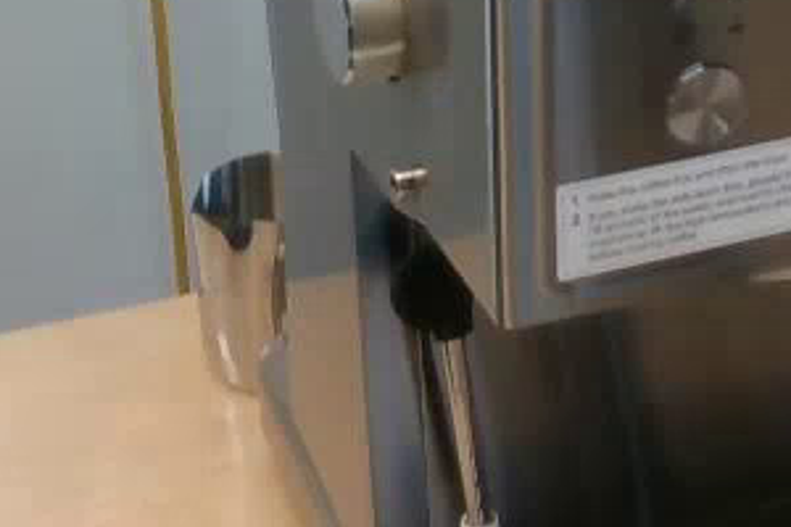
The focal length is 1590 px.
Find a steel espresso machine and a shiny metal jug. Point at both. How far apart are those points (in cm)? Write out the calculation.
Steel espresso machine: at (723, 117), depth ≈ 35.8 cm
Shiny metal jug: at (235, 270), depth ≈ 72.1 cm
Difference in the image plane ≈ 15.3 cm
Depth difference = 72.1 − 35.8 = 36.3 cm
Straight-line distance = √(difference in the image plane² + depth difference²) = √(15.3² + 36.3²) = 39.4 cm
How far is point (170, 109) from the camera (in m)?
1.29
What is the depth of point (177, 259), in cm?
136.0
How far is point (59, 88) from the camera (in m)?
1.27
